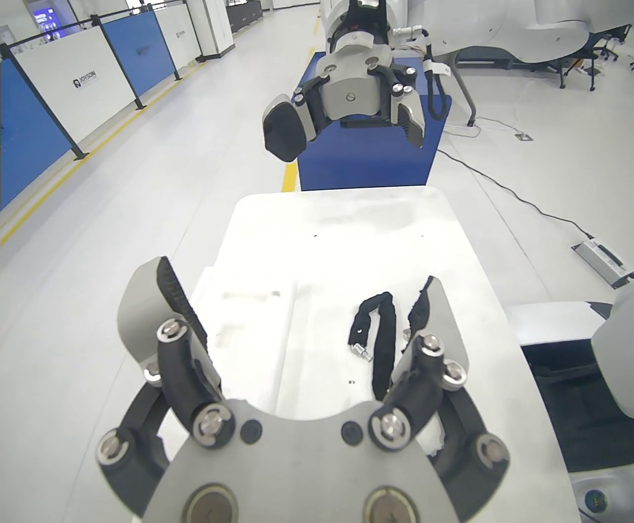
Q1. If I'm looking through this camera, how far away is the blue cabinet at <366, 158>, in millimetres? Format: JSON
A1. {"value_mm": 688}

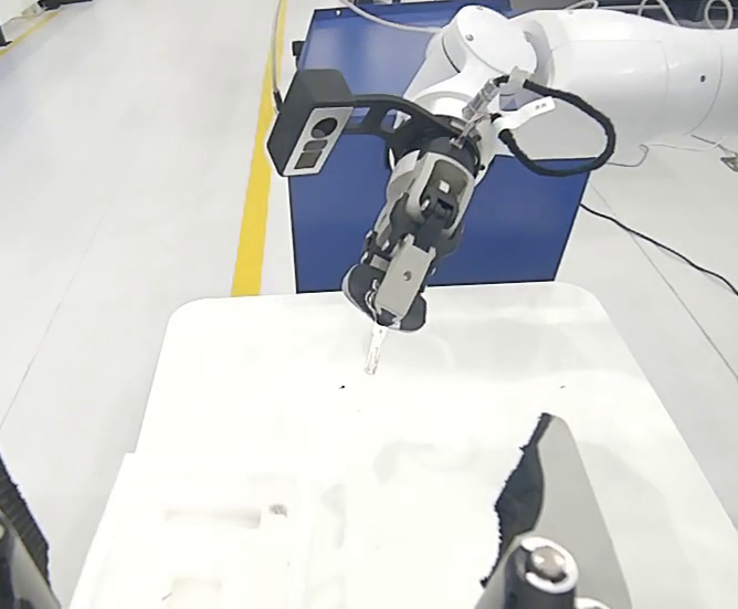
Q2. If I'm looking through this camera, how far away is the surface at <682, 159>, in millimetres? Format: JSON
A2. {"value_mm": 2528}

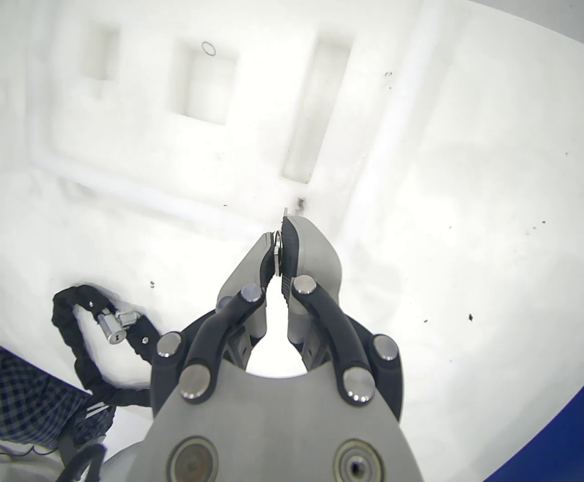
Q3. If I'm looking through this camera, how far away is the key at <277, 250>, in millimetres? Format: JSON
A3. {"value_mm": 116}

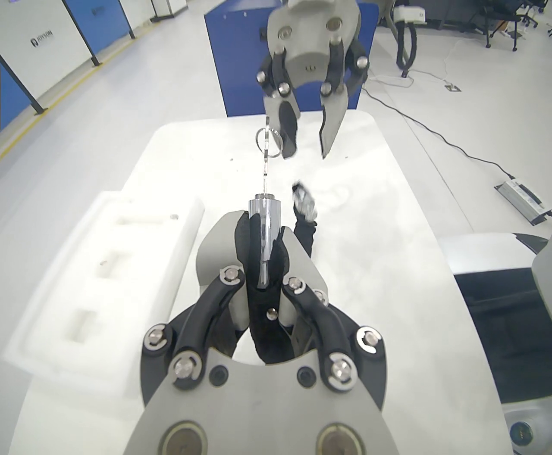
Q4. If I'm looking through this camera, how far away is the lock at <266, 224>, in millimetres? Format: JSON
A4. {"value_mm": 120}

